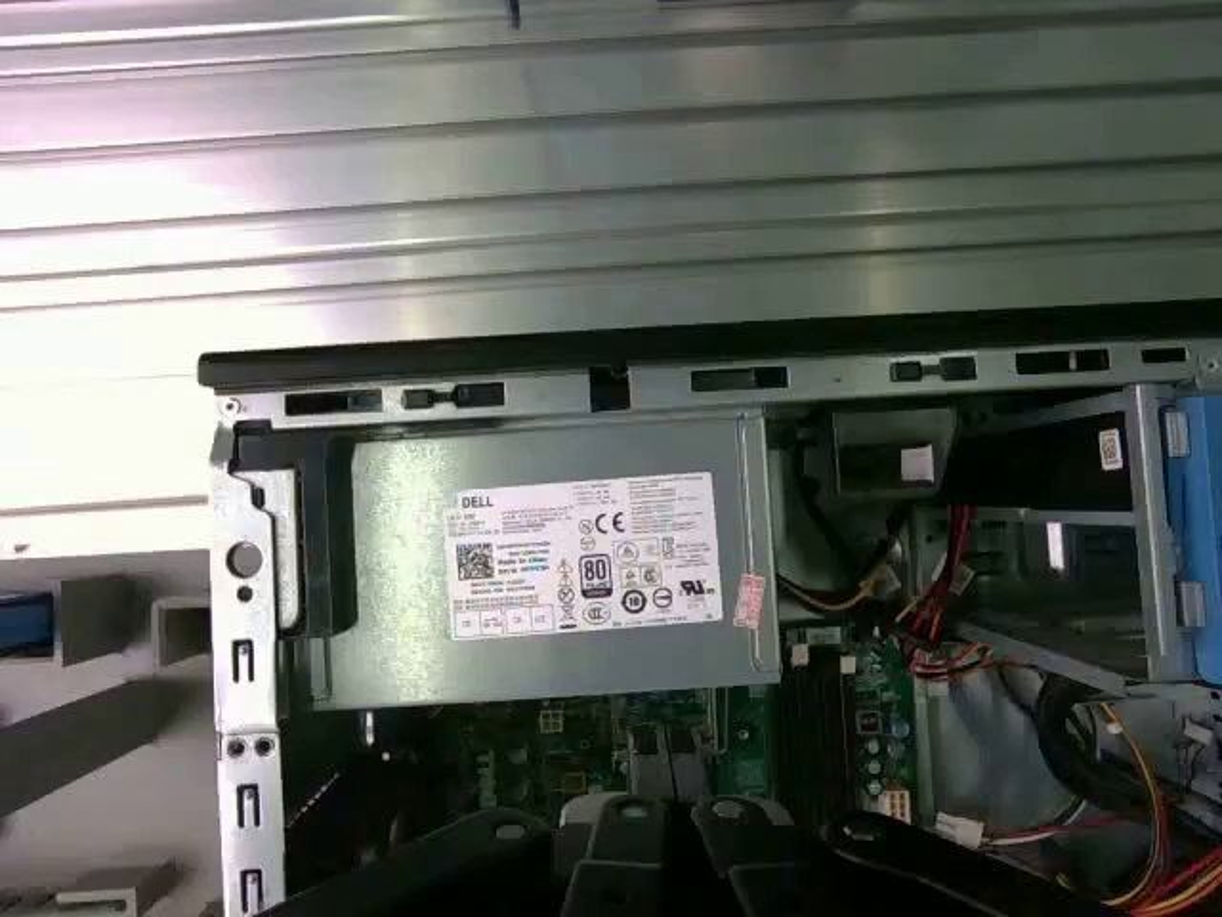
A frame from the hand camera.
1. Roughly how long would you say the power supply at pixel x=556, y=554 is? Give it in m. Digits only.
0.118
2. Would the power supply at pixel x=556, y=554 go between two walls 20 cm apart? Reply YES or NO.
YES.
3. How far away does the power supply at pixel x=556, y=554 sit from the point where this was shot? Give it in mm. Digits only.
215
